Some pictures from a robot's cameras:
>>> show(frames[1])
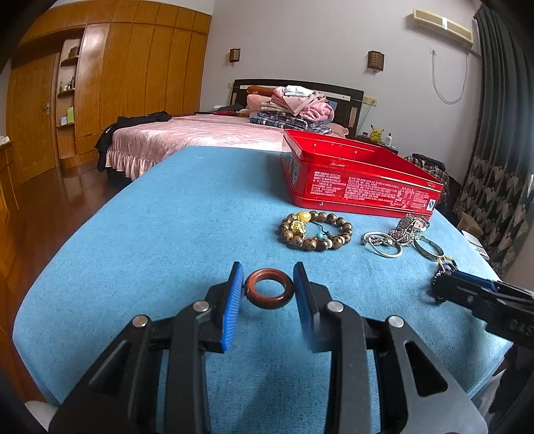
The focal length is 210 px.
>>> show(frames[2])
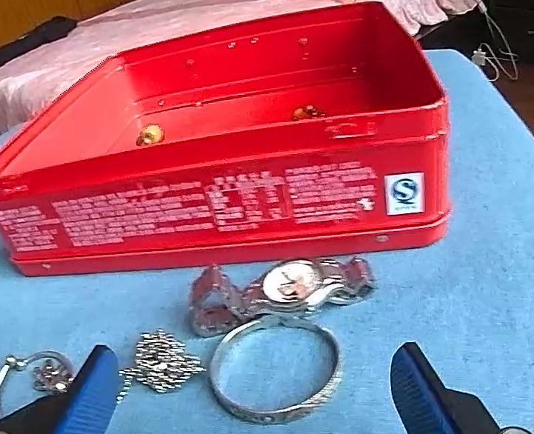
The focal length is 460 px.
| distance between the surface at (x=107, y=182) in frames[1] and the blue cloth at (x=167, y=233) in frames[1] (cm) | 215 |
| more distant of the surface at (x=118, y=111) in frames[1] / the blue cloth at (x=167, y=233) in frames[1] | surface at (x=118, y=111) in frames[1] |
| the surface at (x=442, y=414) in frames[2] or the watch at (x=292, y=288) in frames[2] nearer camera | surface at (x=442, y=414) in frames[2] |
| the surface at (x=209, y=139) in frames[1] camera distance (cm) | 76 |
